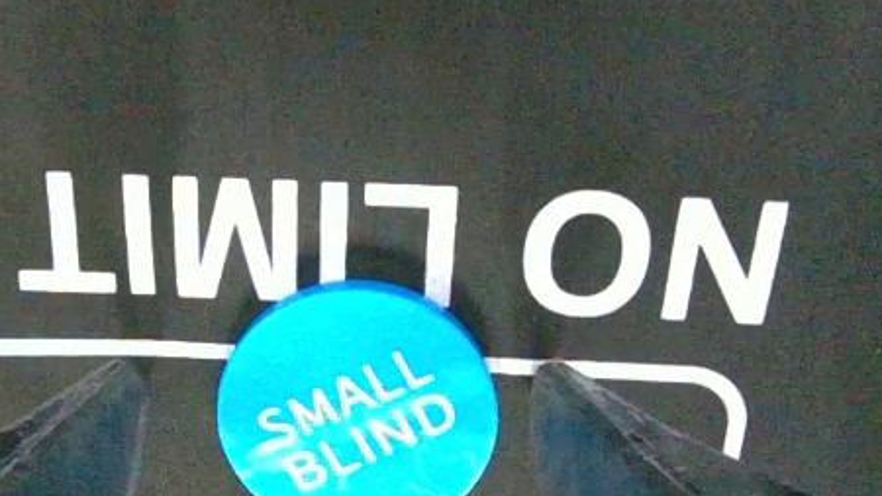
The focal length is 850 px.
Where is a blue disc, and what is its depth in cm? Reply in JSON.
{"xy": [355, 414], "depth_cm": 15.0}
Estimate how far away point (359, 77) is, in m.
0.135
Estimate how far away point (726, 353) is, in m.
0.148
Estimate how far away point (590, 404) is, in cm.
11.9
